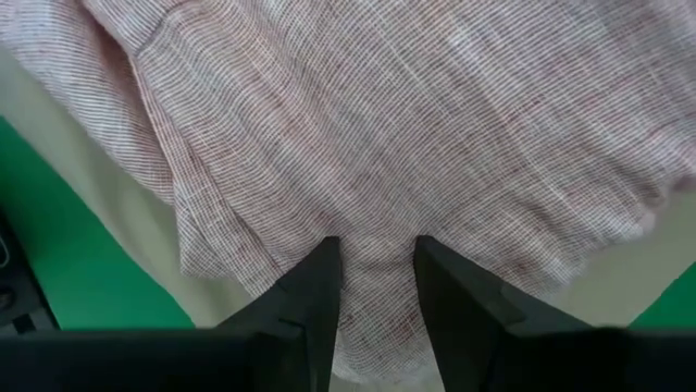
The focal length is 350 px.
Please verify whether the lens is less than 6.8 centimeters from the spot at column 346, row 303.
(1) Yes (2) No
2
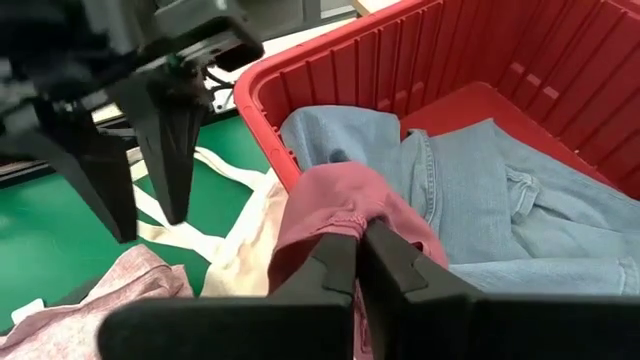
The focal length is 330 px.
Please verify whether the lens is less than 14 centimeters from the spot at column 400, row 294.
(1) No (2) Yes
2
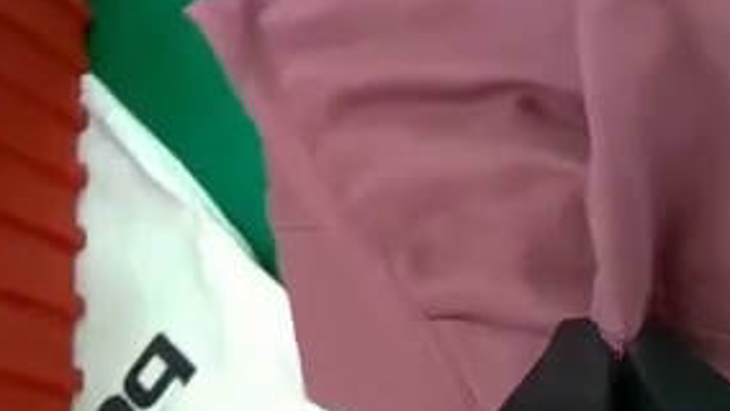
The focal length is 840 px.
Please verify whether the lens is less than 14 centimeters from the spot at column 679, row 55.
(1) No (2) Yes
2
